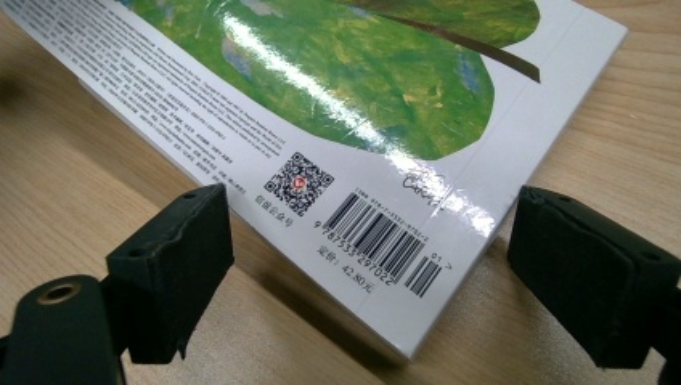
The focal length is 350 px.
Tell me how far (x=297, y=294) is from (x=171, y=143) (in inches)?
2.35

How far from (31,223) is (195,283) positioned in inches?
4.15

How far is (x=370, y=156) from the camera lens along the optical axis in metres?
0.09

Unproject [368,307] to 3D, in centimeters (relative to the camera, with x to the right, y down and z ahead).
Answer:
(0.7, 2.8, 8.4)

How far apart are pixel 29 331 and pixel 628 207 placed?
0.14 meters

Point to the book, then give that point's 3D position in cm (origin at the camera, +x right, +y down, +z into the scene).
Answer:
(386,241), at (1.1, 1.2, 8.4)

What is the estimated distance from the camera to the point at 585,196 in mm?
105

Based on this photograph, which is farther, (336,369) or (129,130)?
(129,130)

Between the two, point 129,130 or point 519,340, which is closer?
point 519,340

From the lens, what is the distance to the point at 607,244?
2.40 inches

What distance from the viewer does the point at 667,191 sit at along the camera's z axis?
0.334 ft

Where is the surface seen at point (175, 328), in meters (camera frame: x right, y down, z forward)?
(-0.030, 0.025, 0.064)

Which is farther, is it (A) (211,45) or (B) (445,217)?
(A) (211,45)

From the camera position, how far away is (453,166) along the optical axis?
0.09m

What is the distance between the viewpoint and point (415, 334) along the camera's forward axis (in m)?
0.09

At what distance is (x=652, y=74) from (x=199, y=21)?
0.15 meters

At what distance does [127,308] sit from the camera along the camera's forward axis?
61 millimetres

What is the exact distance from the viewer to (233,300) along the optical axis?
0.11m
